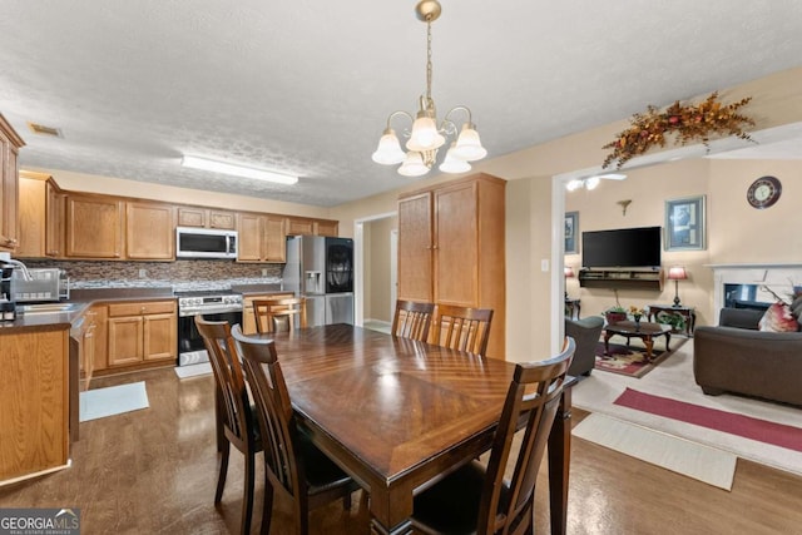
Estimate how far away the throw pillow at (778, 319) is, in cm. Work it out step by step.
Edges: (758, 324), (798, 324)
True span ≈ 36.4 cm
Span in the image = 798 − 758 = 40 px
Focal length ≈ 330 px
Distance from the camera = focal length × true span ÷ span in the image = 330 × 36.4 ÷ 40 = 300.3 cm
